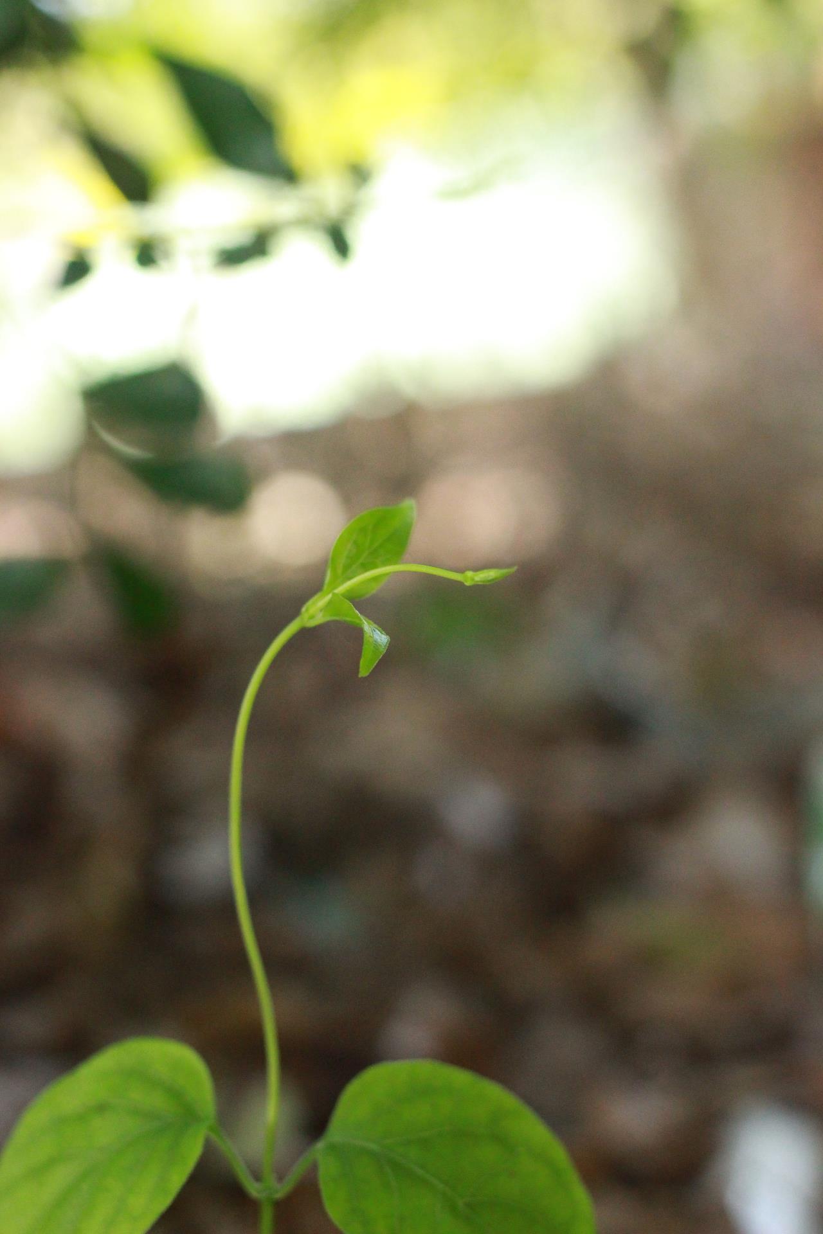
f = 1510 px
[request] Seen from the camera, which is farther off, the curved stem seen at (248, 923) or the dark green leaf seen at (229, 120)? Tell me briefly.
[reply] Farther: the dark green leaf
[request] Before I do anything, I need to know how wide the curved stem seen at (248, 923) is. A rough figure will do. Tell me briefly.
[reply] About 2mm, judging by the image.
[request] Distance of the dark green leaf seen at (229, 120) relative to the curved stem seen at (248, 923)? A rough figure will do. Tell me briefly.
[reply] About 190mm.
